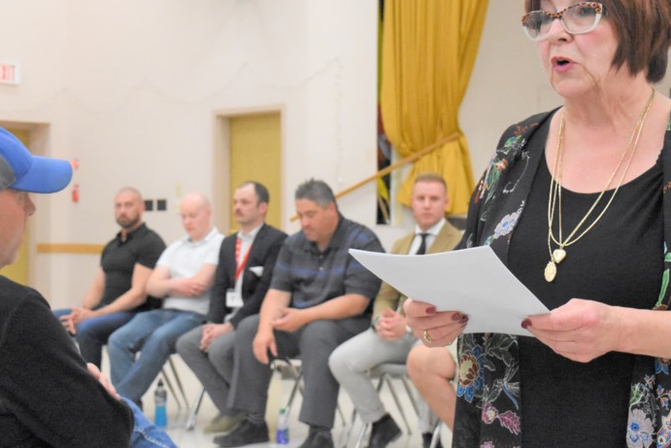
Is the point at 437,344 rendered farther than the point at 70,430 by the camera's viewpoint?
No

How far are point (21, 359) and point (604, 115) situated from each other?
3.41ft

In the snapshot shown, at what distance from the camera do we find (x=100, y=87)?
10024 mm

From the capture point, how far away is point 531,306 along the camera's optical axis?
1223mm

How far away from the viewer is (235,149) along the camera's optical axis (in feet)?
29.0

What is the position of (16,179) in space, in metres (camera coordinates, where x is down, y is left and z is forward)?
(-0.08, 0.61, 1.85)

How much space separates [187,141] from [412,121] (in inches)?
106

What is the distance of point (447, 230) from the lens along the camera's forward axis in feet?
16.8

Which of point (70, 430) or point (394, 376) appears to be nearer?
point (70, 430)

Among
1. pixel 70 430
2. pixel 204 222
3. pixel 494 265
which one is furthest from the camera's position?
pixel 204 222

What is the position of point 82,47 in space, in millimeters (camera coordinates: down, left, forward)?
(-1854, 2657, 10232)

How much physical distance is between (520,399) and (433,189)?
3823 mm

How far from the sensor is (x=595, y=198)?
4.50 ft

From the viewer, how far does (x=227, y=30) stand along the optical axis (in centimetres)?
867

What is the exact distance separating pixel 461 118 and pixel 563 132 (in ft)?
19.5

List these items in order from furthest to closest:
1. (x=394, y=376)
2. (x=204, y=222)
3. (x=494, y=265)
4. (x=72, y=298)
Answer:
1. (x=72, y=298)
2. (x=204, y=222)
3. (x=394, y=376)
4. (x=494, y=265)

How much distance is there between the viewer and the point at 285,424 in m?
5.30

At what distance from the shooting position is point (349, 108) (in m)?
7.66

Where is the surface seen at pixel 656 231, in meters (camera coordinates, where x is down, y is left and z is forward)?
(0.01, -0.44, 1.31)

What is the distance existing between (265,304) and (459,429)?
4.05m

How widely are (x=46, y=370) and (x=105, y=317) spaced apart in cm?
470

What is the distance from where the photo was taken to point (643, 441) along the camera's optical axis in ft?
4.16

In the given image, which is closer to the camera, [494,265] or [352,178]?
[494,265]
